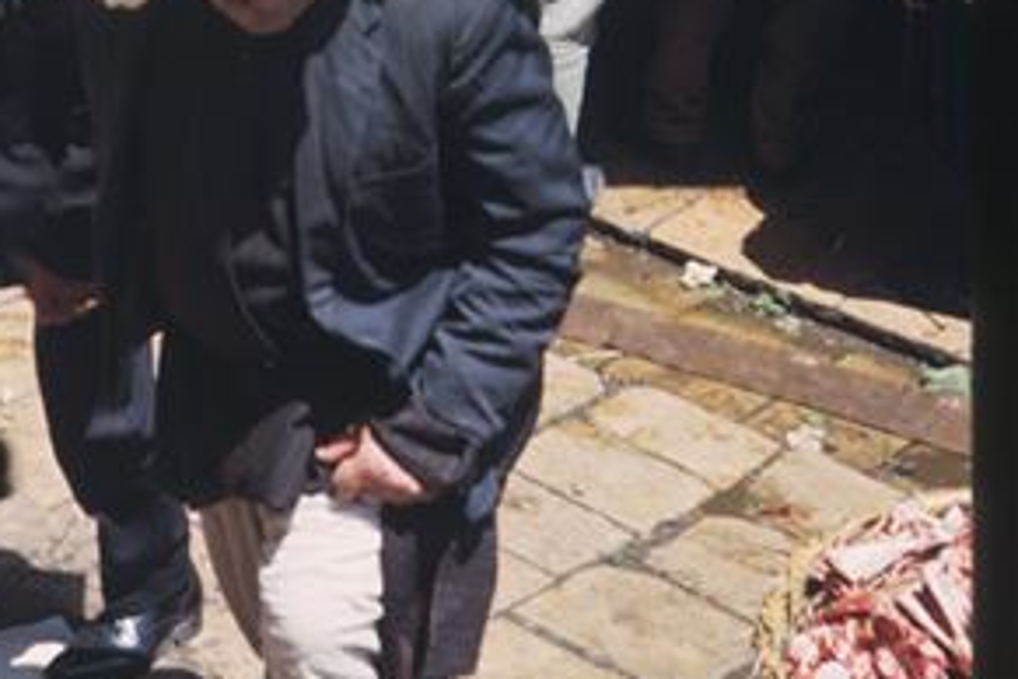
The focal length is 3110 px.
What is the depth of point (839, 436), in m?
7.688
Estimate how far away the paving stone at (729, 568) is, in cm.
712.1
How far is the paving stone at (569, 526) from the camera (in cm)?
720.3
